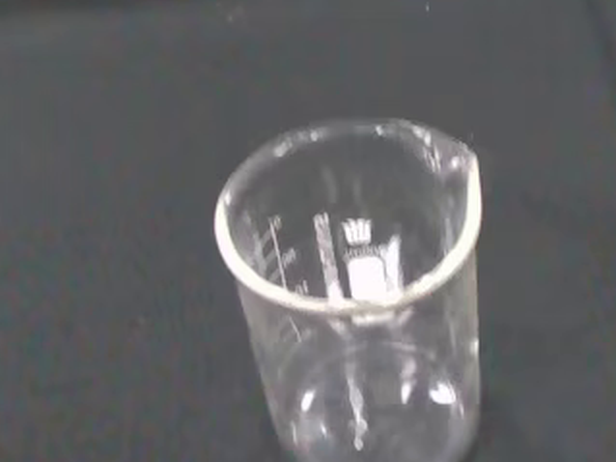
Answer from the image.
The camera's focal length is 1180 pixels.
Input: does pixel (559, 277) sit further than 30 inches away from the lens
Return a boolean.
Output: False
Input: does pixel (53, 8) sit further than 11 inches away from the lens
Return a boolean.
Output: True
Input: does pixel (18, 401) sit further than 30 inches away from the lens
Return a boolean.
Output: False
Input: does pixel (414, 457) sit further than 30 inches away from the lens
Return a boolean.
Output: False
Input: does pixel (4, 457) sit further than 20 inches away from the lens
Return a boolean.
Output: False
